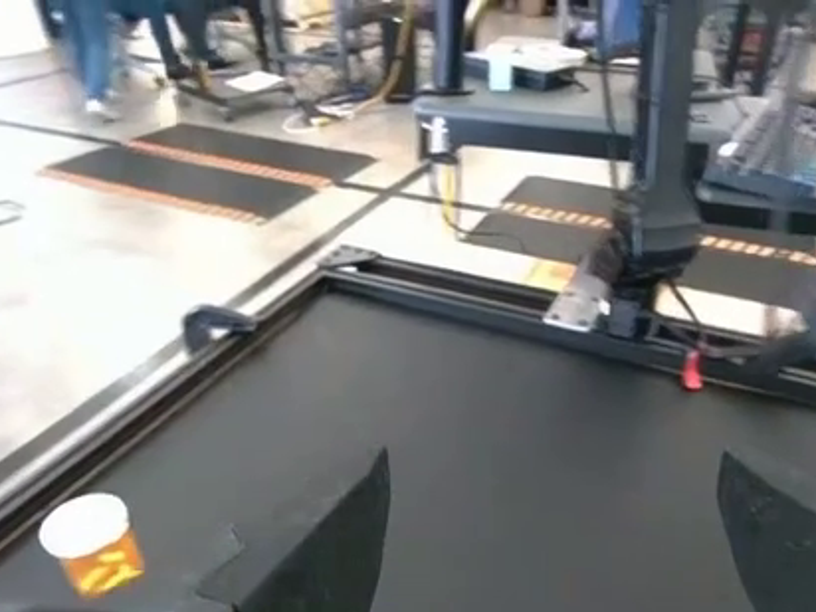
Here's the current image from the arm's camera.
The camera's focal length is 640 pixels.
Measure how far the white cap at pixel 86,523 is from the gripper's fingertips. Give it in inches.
around 15.8 in
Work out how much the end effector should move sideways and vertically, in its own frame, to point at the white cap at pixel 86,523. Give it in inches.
10.6 in left, 6.9 in down
